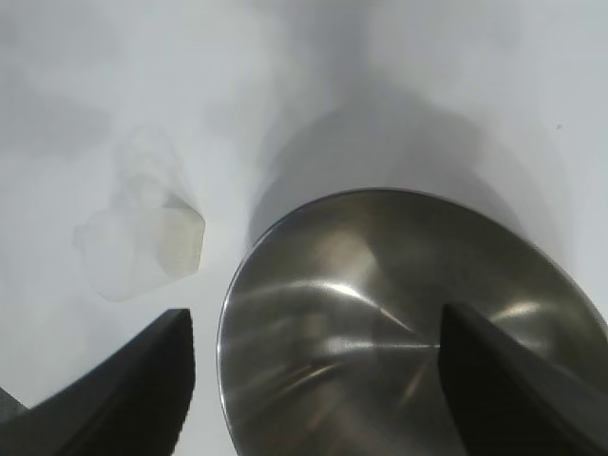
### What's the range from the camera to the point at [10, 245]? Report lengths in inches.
About 19 inches.

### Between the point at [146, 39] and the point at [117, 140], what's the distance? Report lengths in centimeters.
About 9 centimeters.

